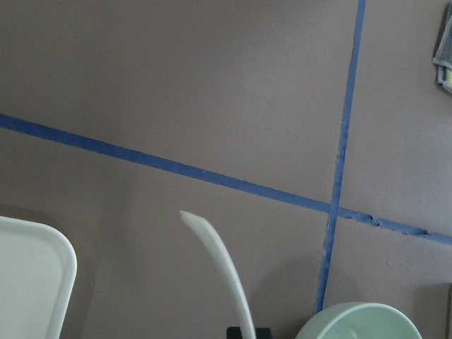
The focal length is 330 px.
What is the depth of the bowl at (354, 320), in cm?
28.4
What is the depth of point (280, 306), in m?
0.304
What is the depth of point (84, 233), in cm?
25.4
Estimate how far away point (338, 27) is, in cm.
36.0
